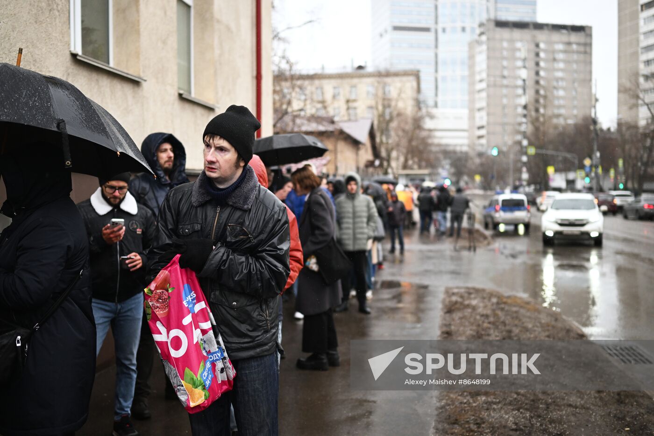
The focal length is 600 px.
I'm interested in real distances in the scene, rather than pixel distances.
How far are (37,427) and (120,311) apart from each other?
5.69 feet

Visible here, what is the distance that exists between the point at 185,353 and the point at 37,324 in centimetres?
74

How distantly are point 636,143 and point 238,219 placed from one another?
67646 mm

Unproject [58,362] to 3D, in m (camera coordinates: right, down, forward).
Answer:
(-1.28, 0.69, 2.88)

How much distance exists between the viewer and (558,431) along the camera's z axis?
4.48 meters

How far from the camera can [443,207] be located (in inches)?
937

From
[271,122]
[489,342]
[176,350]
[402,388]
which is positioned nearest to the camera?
[176,350]

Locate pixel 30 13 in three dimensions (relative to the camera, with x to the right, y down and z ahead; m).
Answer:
(-2.75, -1.90, 5.59)

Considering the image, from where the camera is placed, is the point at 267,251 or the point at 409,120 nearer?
the point at 267,251

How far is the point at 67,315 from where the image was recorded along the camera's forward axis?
296cm

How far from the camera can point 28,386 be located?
2.81 meters

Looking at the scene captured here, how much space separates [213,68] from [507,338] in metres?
6.62

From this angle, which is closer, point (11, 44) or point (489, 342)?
point (11, 44)

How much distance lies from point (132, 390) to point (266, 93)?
389 inches

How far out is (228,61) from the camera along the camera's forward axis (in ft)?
36.6

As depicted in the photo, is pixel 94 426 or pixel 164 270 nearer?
pixel 164 270

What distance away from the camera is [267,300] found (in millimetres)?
3021

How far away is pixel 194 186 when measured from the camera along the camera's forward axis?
3.02 m

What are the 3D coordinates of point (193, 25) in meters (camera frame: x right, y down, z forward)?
(-2.29, -3.32, 10.37)

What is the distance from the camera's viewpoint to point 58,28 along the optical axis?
6035 millimetres

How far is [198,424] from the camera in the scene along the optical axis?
114 inches

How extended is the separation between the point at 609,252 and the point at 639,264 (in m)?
2.96

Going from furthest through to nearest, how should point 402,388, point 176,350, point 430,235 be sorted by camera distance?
point 430,235
point 402,388
point 176,350
